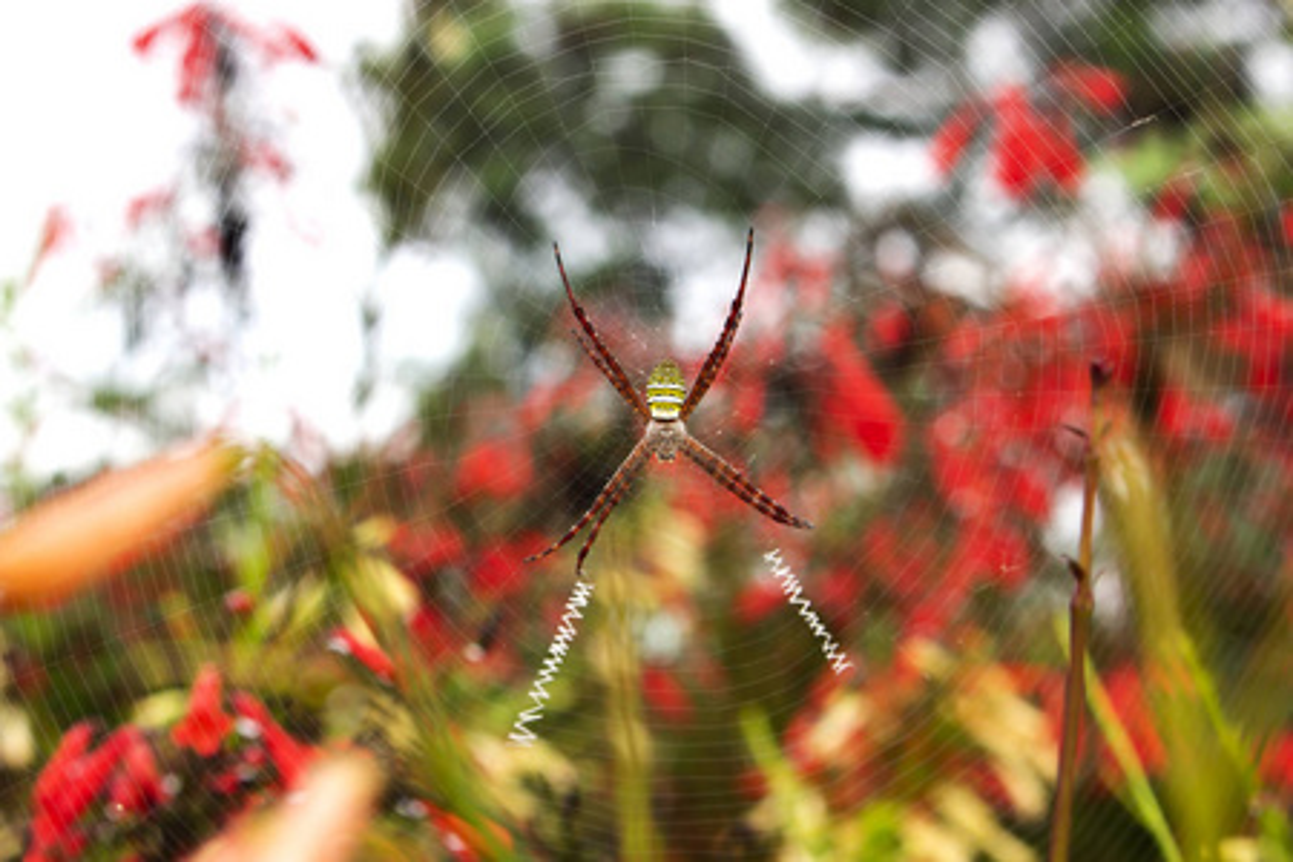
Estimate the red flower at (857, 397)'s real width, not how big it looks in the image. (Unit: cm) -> 1.7 cm
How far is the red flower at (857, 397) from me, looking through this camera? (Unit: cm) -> 41.4 cm
